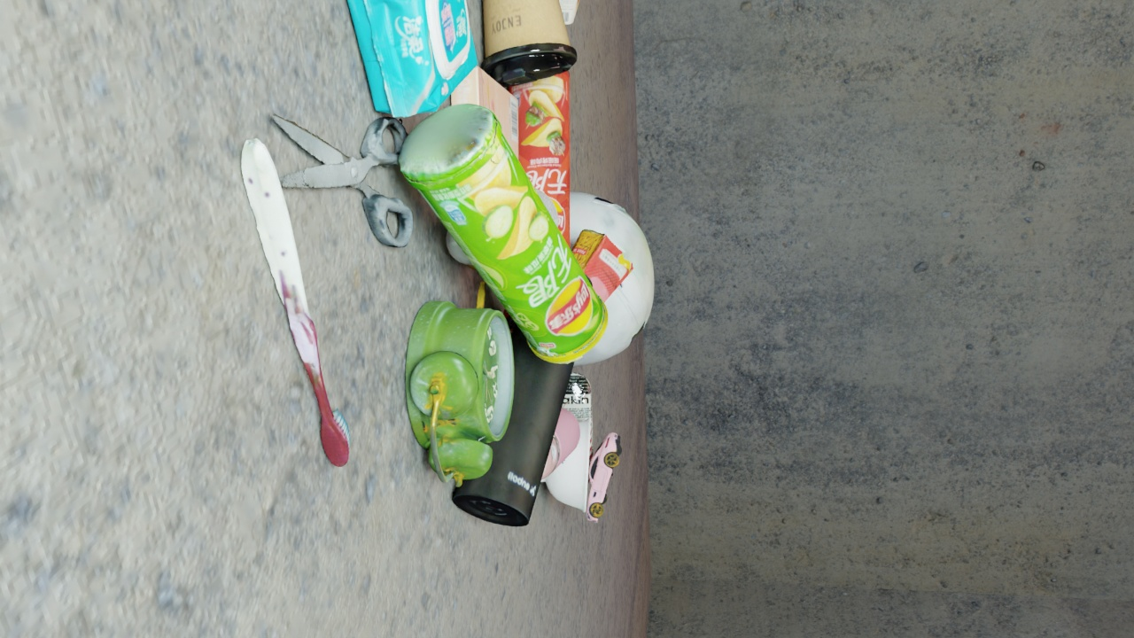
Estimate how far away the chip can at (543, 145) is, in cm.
88.2
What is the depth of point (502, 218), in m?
0.56
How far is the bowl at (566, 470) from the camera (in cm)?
102.7
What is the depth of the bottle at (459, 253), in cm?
71.9
